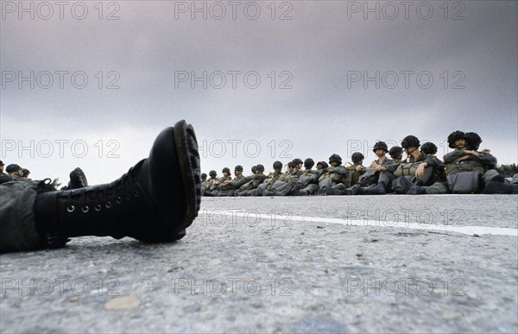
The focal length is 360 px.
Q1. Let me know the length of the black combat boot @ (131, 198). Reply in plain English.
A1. Looks like 349 millimetres.

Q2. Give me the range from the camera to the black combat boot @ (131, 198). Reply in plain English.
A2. Depth: 724 millimetres.

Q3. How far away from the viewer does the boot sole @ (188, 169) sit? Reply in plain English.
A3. 656 millimetres or so.

